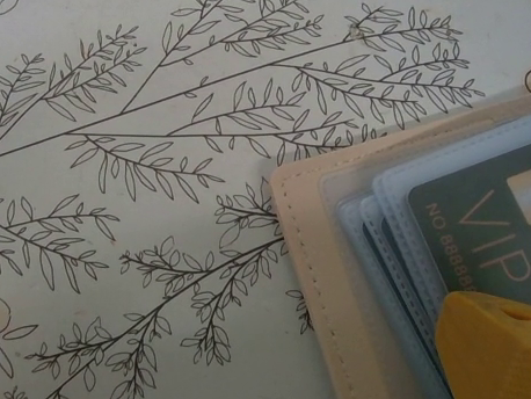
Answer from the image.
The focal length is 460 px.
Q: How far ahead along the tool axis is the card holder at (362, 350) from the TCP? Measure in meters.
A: Looks like 0.005 m.
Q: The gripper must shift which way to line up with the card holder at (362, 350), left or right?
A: From what I can see, right.
